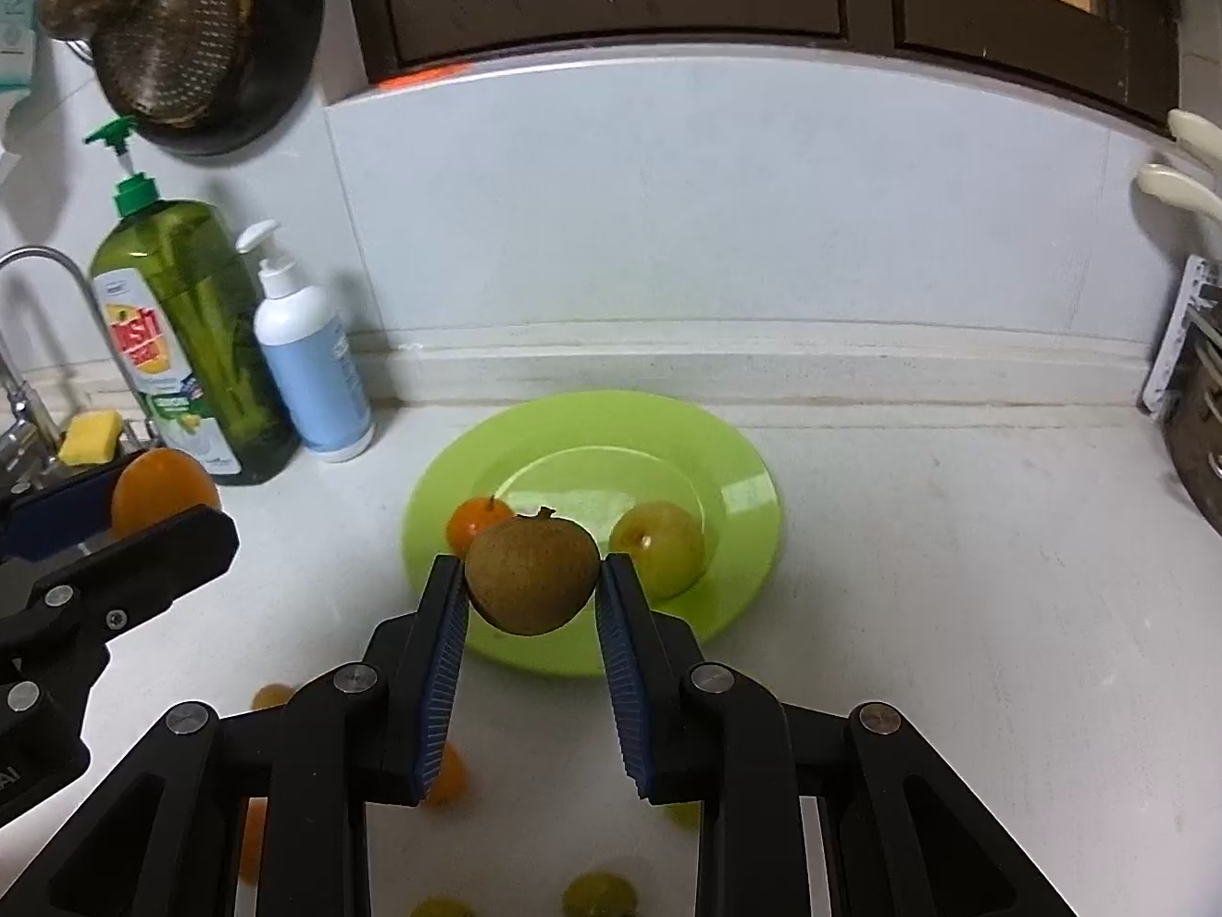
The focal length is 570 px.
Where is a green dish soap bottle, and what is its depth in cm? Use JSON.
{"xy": [189, 345], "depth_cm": 33.6}
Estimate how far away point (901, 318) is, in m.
0.355
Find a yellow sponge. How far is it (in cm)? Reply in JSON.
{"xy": [92, 437], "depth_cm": 49.8}
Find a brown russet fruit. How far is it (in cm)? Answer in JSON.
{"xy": [532, 571], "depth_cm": 10.8}
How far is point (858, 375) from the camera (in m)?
0.375
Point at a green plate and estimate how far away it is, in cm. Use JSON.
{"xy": [745, 483], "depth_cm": 32.2}
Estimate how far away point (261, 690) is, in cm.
24.6
